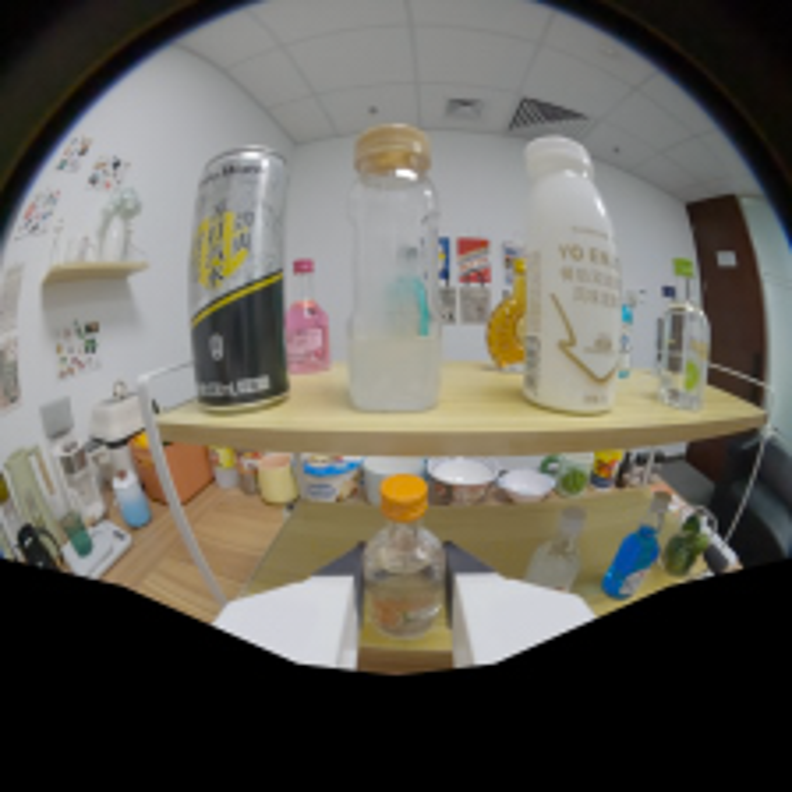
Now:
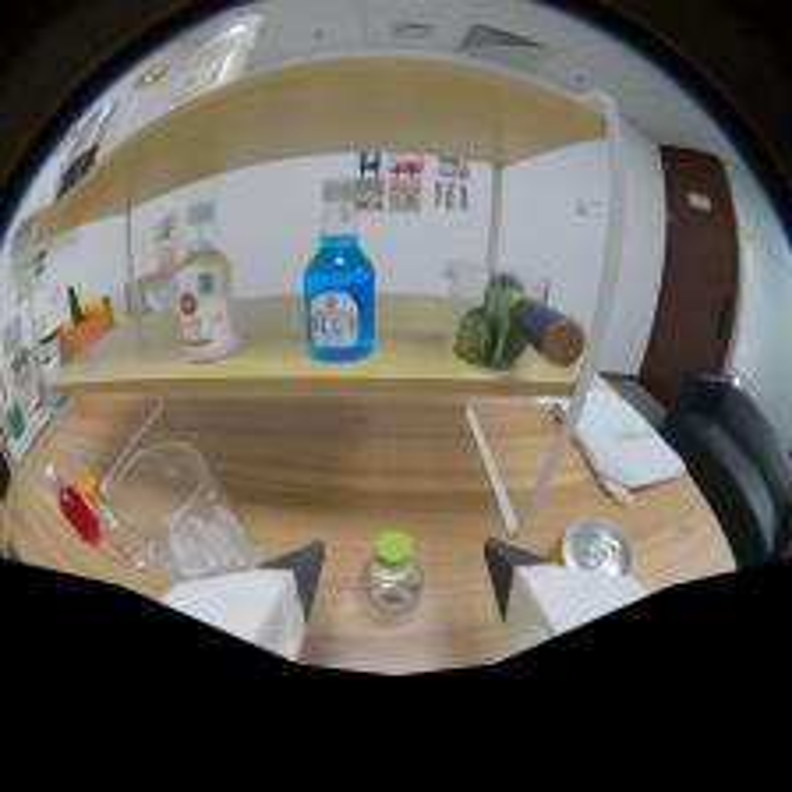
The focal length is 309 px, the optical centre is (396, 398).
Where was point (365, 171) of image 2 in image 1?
[437, 280]
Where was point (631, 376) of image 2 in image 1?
[679, 456]
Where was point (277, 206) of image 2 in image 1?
[349, 313]
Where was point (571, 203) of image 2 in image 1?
[622, 297]
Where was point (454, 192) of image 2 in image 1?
hidden
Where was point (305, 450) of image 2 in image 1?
hidden
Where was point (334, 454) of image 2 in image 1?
hidden
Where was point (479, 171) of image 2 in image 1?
hidden
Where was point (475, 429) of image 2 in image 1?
hidden
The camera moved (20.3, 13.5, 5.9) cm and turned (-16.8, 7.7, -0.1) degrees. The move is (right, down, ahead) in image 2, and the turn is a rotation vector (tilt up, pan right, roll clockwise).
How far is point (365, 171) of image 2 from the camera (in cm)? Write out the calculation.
Same point in image 1: (437, 280)
Lens distortion: too large to triangulate
Depth ≈ 147.3 cm
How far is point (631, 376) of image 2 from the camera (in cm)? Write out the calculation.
Same point in image 1: (679, 456)
Lens distortion: too large to triangulate
Depth ≈ 227.6 cm
